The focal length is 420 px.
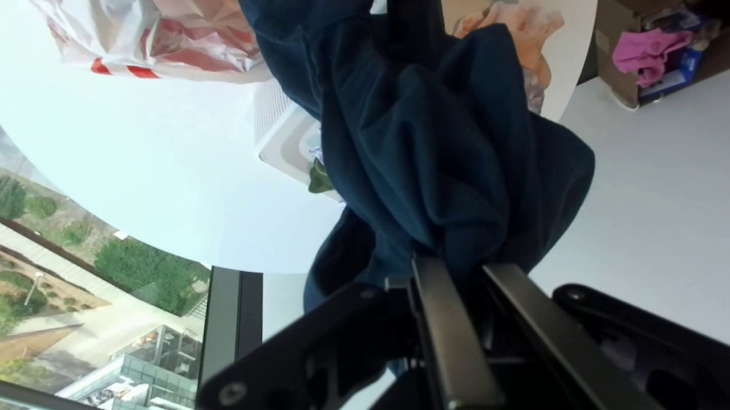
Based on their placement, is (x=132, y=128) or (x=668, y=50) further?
(x=668, y=50)

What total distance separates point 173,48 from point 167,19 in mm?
28

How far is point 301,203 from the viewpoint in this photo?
906 millimetres

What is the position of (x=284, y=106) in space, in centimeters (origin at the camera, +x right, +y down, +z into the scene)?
(-11.4, -13.9, 57.5)

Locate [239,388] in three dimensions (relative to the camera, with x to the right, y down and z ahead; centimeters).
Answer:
(-2.5, 3.5, 8.1)

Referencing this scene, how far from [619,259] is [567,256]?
140mm

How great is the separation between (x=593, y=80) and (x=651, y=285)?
88.6 centimetres

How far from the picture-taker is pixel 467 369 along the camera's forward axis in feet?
0.26

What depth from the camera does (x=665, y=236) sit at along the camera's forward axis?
4.023 feet

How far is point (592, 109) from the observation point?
1.58 meters

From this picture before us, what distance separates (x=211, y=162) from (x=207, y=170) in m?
0.02

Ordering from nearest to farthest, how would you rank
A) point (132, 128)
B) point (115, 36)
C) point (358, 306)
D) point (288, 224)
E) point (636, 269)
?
1. point (358, 306)
2. point (115, 36)
3. point (132, 128)
4. point (288, 224)
5. point (636, 269)

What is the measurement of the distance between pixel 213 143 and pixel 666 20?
1.40 meters

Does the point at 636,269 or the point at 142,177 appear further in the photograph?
the point at 636,269

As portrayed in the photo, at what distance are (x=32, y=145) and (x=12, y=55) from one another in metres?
0.17

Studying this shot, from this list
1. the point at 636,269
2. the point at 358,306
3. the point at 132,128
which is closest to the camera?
the point at 358,306

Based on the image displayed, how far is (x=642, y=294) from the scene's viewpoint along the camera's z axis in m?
1.17

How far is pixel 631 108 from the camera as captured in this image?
1.51m

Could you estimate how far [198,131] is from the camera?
740 mm

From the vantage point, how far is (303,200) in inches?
35.46

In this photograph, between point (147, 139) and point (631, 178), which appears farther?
point (631, 178)

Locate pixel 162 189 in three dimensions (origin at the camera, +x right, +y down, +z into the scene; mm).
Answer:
(-403, -34, 827)

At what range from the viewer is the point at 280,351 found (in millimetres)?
92
